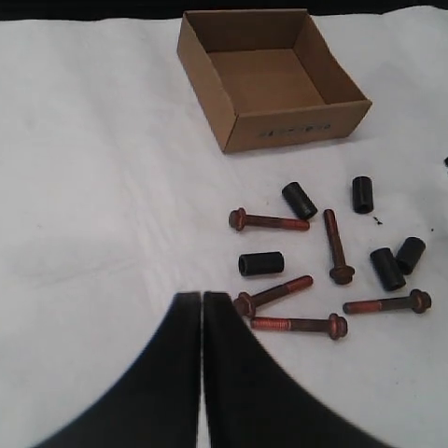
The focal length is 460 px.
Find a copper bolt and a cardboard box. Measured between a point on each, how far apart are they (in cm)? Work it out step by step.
Copper bolt: at (240, 218), depth ≈ 39.0 cm
Cardboard box: at (269, 83), depth ≈ 51.5 cm
Gap across the image ≈ 15.4 cm
Depth gap = 51.5 − 39.0 = 12.5 cm
Distance = √(gap across the image² + depth gap²) = √(15.4² + 12.5²) = 19.8 cm
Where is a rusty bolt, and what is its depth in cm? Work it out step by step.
Location: (418, 301)
Edge pixels: (345, 302), (430, 301)
Size in pixels = √((430 − 345)² + (302 − 301)²) = 85 px
True size ≈ 7.0 cm
Depth = focal length × true size ÷ size in pixels = 460 × 7.0 ÷ 85 = 37.9 cm
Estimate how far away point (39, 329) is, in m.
0.335
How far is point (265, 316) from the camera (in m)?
0.362
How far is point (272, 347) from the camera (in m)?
0.351
